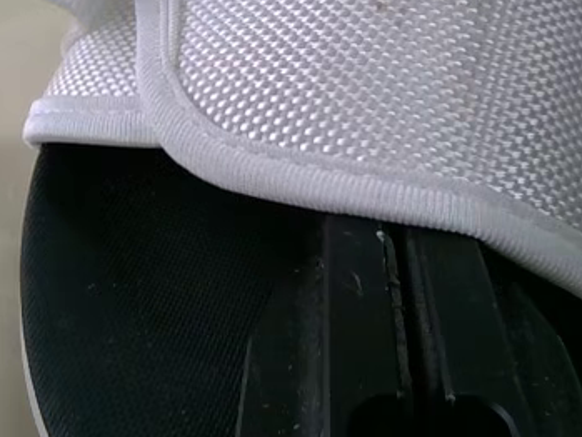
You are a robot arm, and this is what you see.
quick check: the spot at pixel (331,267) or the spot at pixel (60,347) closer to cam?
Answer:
The spot at pixel (331,267).
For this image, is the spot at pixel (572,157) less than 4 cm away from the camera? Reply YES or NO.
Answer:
NO.
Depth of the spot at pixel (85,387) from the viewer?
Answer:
8.9 cm.
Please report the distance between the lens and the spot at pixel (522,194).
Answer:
7.4 cm.
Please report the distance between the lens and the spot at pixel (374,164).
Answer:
7.3 cm.
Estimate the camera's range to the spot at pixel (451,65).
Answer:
7.7 cm.
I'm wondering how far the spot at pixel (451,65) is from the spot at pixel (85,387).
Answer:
6.2 cm.
